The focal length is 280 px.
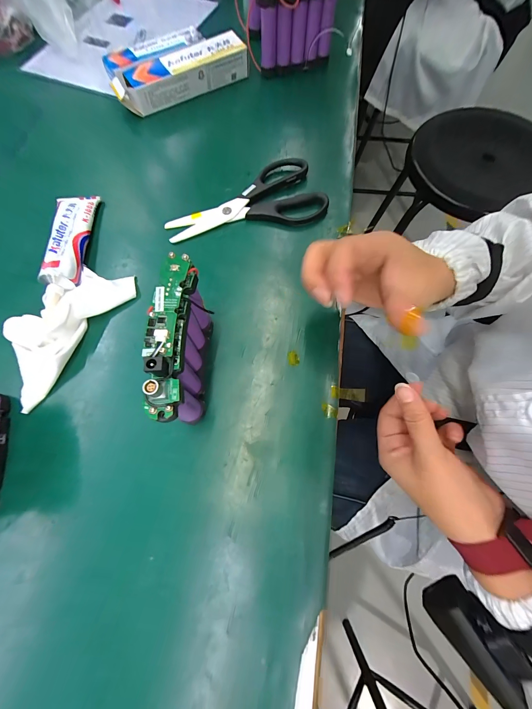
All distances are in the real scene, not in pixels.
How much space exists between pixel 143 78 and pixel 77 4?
0.33m

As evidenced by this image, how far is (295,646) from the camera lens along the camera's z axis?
0.20 m

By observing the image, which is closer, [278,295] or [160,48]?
[278,295]

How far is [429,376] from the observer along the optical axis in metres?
0.39

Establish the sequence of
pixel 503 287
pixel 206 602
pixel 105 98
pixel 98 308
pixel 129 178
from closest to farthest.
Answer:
pixel 206 602 → pixel 503 287 → pixel 98 308 → pixel 129 178 → pixel 105 98

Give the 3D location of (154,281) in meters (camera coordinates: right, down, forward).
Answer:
(-0.124, -0.081, 0.308)

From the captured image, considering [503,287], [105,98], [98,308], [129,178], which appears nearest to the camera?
[503,287]

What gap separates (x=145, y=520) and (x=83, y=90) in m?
0.59

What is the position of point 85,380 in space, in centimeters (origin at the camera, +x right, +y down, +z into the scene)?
(-17.5, 2.5, 27.0)

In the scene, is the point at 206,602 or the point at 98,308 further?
the point at 98,308

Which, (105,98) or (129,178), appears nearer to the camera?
(129,178)

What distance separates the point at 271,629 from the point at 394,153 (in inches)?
67.81

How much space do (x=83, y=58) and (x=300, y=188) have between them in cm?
41.5

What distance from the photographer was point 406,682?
2.776ft

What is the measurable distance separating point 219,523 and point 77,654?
0.400ft

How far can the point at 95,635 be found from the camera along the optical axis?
19.8 cm

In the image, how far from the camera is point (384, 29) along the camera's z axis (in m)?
0.77

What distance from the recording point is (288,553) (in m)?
0.21

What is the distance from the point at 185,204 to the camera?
341 millimetres

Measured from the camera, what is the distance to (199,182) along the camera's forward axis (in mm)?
360

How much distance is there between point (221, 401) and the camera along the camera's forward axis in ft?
0.84

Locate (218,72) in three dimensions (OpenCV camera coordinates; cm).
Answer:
(-6.8, -40.5, 40.0)

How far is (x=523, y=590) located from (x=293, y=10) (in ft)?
2.08
